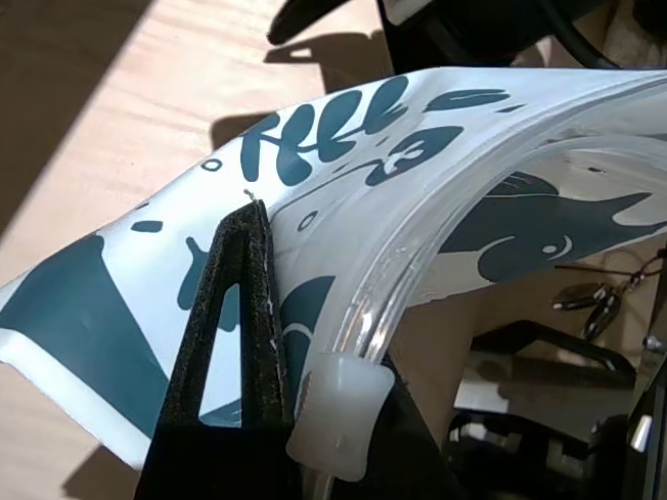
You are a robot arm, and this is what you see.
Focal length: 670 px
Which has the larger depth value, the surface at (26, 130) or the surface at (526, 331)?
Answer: surface at (526, 331)
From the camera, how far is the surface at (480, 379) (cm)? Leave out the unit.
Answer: 84.7
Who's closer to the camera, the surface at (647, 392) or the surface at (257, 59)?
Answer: surface at (257, 59)
